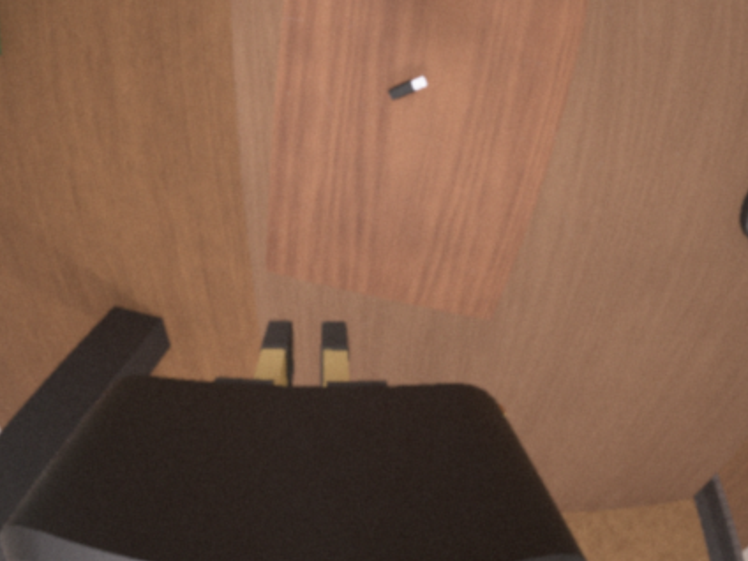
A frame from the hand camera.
Query: Range to the plug?
Result: about 37.8 cm
Query: In this image, how far are the gripper's fingertips from the spot at pixel (445, 97)?
Result: about 29.7 cm
Query: If I wanted my jaws lined up with the plug, how far would I slide sideways?
Result: right 8.1 cm
Query: From the fingertips, how far forward (along the gripper axis) is the spot at pixel (568, 313)?
Result: about 26.6 cm
Query: Which one, up or down in the camera frame, makes the tool point straight at the plug?
Result: up
Query: Lateral offset direction of the spot at pixel (568, 313) relative to the TCP: left or right?
Result: right
